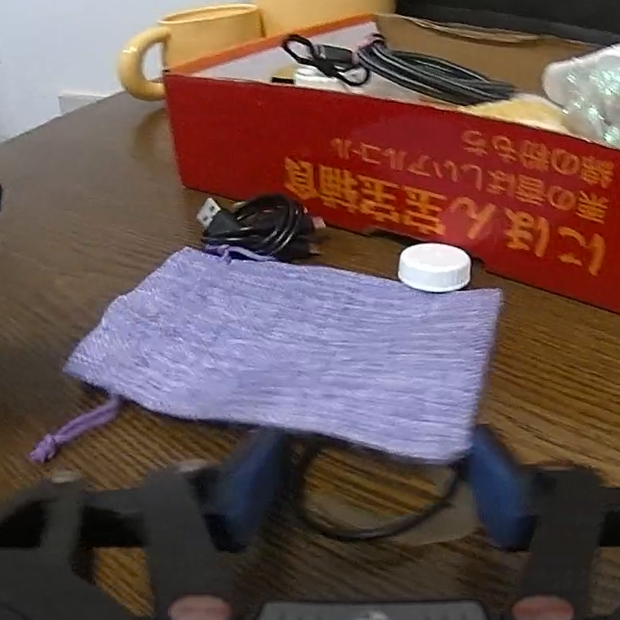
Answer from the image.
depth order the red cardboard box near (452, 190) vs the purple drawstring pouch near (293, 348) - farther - the red cardboard box
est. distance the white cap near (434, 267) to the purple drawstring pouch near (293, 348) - 6.7 centimeters
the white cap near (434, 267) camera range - 23.3 centimeters
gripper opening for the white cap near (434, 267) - 3.0 centimeters
